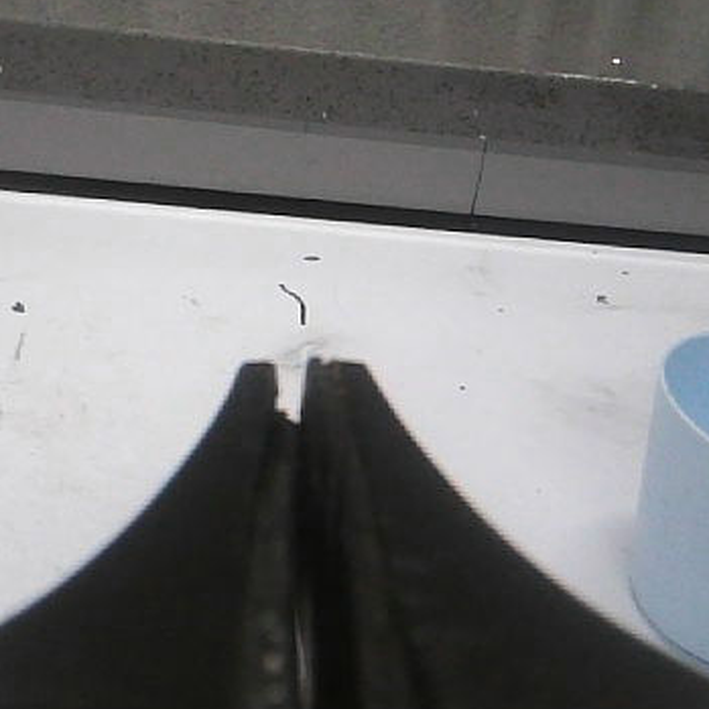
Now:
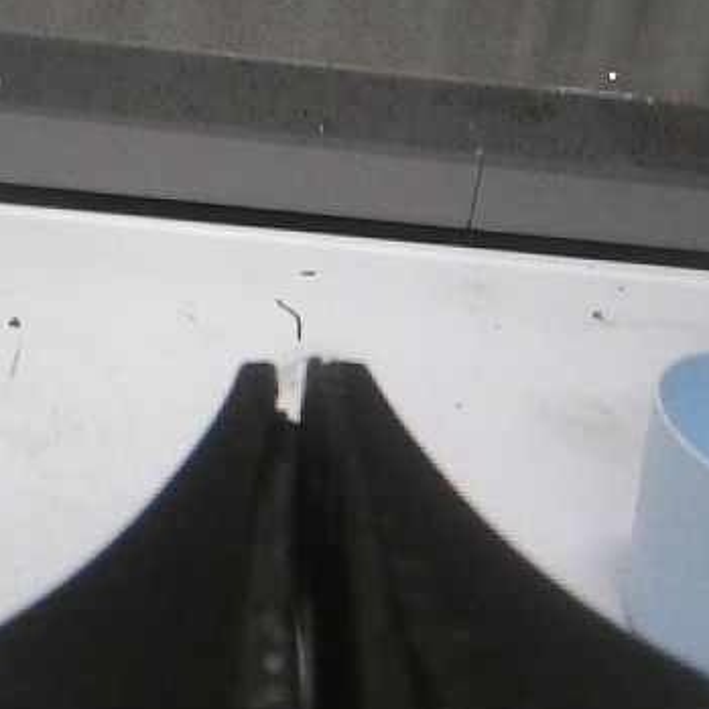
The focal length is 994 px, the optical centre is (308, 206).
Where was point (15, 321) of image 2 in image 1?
[18, 307]
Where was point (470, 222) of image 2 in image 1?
[473, 207]
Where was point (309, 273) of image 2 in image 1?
[313, 258]
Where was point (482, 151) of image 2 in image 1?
[485, 136]
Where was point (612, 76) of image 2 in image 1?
[616, 62]
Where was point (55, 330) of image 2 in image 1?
[59, 315]
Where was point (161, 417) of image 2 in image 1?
[165, 401]
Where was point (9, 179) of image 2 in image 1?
[11, 167]
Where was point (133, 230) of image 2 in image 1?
[135, 217]
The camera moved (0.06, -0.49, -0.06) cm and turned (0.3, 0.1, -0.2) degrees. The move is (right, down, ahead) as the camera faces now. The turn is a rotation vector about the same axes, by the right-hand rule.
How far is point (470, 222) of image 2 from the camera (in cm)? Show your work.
Match in image 1: (473, 207)
Lens distortion: small
Without the rotation = (473, 207) rotated by (-0.3, -0.1, 0.2) degrees = (471, 213)
Disparity in y = 213 - 222 = -9 px, too small to triangulate
Estimated depth ≈ 55.9 cm
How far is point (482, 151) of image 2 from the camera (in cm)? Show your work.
Match in image 1: (485, 136)
Lens distortion: small
Without the rotation = (485, 136) rotated by (-0.3, -0.1, 0.2) degrees = (483, 142)
Disparity in y = 142 - 151 = -9 px, too small to triangulate
Estimated depth ≈ 52.9 cm
